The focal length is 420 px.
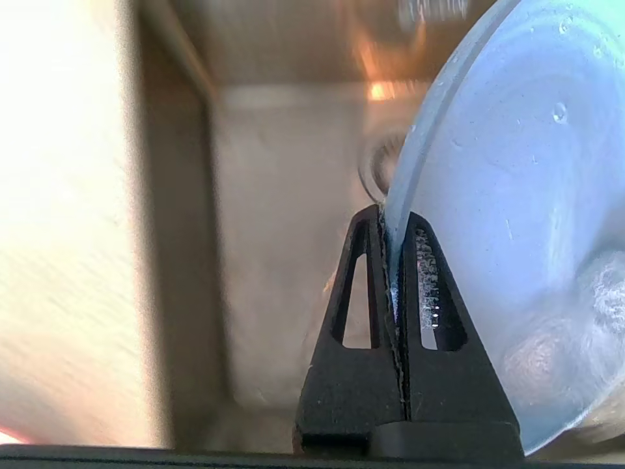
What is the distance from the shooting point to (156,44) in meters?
0.363

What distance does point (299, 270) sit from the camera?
1.696ft

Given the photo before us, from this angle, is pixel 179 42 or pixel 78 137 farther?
pixel 179 42

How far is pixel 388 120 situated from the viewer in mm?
531

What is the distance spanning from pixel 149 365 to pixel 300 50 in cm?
33.6

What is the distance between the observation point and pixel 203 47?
427mm

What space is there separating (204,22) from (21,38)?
0.146 meters

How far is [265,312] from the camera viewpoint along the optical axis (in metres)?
0.512

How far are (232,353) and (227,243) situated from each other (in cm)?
13.1

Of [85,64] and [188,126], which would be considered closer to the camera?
[85,64]

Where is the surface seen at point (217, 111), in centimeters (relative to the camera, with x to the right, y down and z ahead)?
(-11.4, -14.8, 51.9)

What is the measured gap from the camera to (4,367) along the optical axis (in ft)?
0.933

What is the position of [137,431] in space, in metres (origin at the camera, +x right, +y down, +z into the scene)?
(-0.117, 0.132, 0.288)

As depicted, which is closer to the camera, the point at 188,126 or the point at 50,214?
the point at 50,214

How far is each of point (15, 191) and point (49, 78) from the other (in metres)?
0.080

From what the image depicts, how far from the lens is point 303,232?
1.707 feet

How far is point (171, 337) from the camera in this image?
12.90 inches

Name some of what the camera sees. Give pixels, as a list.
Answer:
- grey-blue plate (550,195)
